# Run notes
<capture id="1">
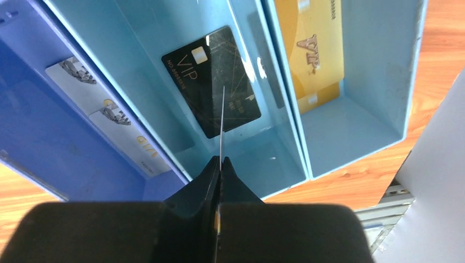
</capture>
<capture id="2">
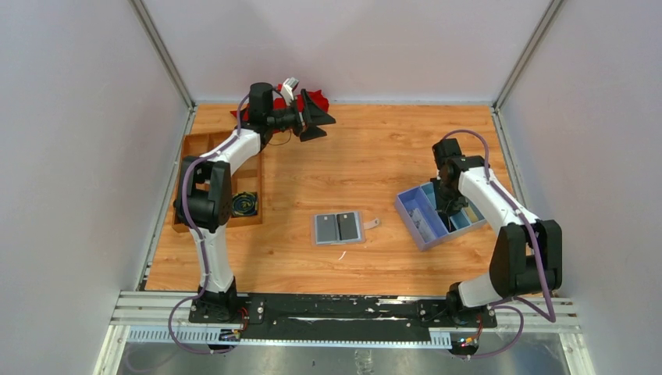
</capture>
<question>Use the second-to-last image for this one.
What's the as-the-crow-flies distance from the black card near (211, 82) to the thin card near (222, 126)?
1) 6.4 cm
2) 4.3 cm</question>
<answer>2</answer>
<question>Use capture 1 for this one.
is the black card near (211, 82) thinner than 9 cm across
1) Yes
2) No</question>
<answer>1</answer>
